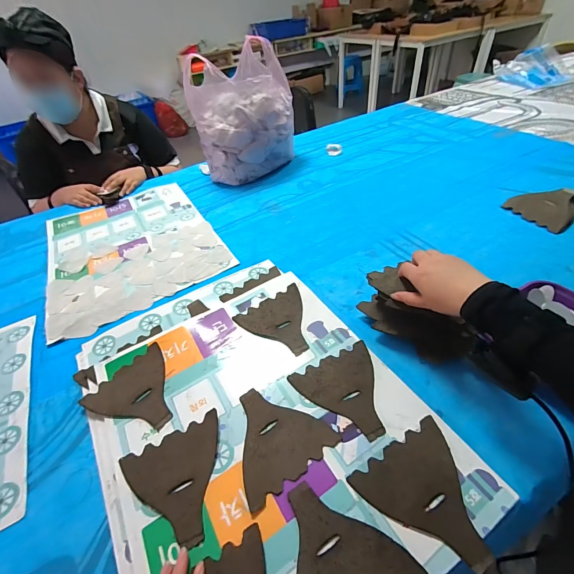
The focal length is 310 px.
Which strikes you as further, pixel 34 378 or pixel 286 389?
pixel 34 378

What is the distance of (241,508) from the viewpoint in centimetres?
35.4

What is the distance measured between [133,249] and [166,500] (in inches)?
22.41

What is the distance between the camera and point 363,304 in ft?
1.765

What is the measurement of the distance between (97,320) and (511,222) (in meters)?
0.887

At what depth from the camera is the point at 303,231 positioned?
739 millimetres

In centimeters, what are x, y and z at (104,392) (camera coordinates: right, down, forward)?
(-28.1, 16.1, 47.7)

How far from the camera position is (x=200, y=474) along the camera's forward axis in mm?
384

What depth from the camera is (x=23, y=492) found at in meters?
0.397

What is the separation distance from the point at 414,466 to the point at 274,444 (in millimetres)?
171

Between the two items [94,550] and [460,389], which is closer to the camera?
[94,550]

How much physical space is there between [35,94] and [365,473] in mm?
1238

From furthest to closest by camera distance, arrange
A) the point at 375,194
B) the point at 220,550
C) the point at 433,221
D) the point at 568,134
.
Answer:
the point at 568,134
the point at 375,194
the point at 433,221
the point at 220,550

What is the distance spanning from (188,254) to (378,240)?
432 mm

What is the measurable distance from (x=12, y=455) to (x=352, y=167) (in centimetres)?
98.4

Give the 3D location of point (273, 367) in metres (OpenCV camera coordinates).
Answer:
(-0.021, 0.127, 0.484)

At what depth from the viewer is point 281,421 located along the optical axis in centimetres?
42.1

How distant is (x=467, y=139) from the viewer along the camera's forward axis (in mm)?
1003

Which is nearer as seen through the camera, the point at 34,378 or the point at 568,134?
the point at 34,378

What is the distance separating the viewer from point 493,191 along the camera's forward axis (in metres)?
0.774

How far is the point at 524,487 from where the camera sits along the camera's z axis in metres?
0.346

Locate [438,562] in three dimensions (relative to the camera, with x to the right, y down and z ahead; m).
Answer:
(0.150, 0.272, 0.304)

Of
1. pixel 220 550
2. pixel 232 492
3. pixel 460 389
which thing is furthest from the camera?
pixel 460 389
